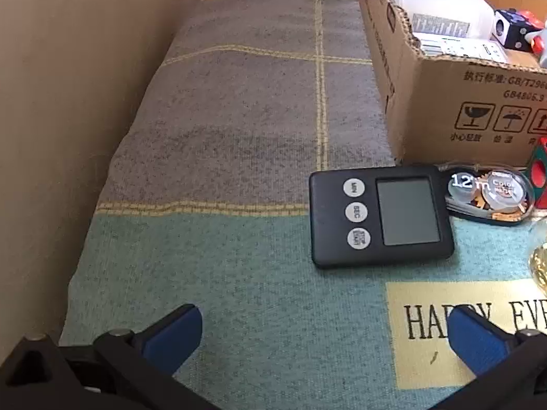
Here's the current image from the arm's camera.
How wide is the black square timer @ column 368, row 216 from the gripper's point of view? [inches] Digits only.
2.7
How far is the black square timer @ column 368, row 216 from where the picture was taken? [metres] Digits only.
0.188
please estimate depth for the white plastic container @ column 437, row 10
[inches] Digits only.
10.4
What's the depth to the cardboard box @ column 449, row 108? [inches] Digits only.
7.4
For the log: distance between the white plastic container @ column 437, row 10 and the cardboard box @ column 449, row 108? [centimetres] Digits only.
13.3
